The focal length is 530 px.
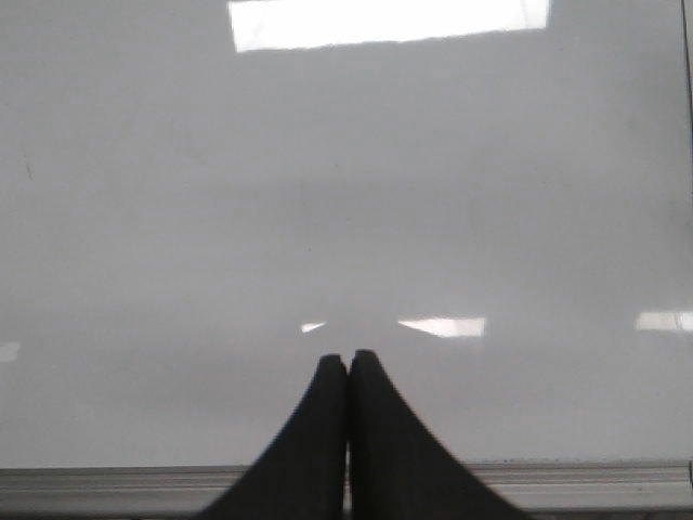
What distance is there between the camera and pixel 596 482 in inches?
9.02

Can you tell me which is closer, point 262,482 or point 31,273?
point 262,482

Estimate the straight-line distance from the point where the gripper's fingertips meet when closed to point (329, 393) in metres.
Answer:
0.03

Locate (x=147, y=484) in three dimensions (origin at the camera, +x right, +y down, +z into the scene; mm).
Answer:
(-90, 104, 236)

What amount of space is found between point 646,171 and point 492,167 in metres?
0.07

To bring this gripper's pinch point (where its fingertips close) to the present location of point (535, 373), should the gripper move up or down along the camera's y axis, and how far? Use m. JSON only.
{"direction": "down", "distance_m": 0.024}

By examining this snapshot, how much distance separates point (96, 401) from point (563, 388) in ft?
0.69

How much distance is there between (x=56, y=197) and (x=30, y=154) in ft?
0.08

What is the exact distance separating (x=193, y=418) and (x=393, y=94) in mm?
175

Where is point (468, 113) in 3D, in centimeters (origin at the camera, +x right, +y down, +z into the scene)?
(5.5, -6.4, 25.0)

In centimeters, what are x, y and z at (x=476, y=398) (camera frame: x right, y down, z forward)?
(5.7, 6.7, 24.1)

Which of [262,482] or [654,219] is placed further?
[654,219]

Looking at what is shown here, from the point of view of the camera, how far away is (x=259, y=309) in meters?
0.24

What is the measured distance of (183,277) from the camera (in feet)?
0.80

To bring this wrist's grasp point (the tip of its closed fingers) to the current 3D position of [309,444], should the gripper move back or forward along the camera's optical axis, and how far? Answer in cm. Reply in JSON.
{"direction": "back", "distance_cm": 3.9}

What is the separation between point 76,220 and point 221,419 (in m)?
0.11

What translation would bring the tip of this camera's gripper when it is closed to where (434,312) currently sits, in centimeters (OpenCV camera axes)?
(3.8, -0.3, 12.6)

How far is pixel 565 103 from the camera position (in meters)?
0.25

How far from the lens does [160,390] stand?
24.1cm

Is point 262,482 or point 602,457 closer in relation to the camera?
point 262,482

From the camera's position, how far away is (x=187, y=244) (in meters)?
0.24

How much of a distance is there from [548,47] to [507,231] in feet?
0.29

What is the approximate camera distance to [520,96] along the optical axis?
250mm

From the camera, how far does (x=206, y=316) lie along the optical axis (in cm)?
24.3

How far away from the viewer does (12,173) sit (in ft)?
0.81
